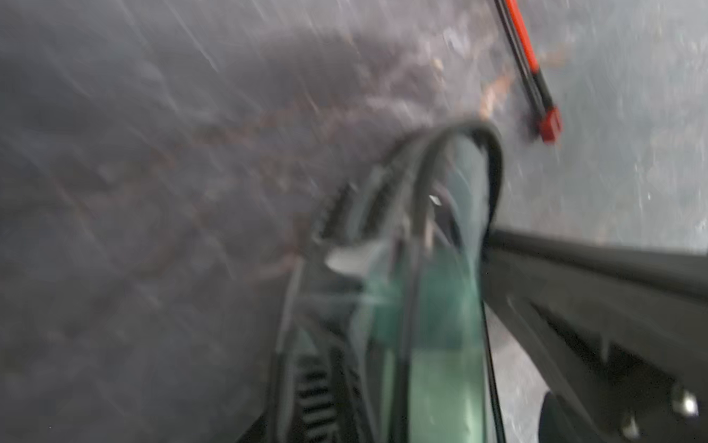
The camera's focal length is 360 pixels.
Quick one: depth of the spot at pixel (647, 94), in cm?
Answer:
21.3 cm
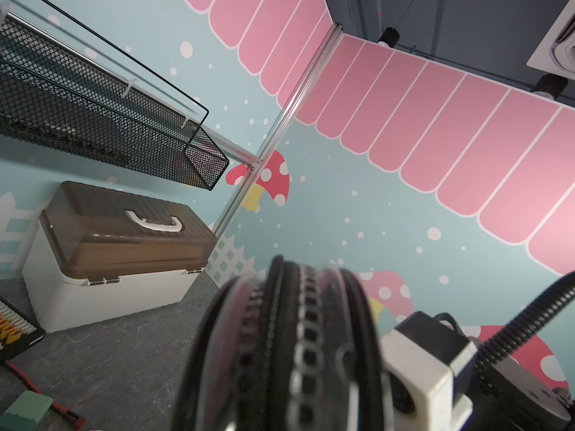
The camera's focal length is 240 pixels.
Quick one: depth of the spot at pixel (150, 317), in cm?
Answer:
59.0 cm
